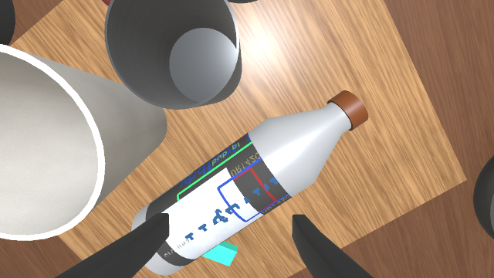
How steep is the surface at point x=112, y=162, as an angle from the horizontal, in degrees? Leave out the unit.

83

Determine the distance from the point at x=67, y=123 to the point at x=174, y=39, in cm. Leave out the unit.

10.8

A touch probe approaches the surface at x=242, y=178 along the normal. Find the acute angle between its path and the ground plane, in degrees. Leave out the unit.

68

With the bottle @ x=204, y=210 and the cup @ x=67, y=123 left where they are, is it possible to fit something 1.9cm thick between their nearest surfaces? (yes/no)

Yes.

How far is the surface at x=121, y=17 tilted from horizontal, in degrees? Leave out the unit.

90

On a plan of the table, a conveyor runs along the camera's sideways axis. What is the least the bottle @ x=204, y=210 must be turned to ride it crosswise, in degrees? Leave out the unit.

55

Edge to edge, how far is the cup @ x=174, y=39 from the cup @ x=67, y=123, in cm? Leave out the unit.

1.2

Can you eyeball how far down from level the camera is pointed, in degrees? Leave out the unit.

78

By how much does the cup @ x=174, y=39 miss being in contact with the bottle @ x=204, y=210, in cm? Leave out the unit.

3.4

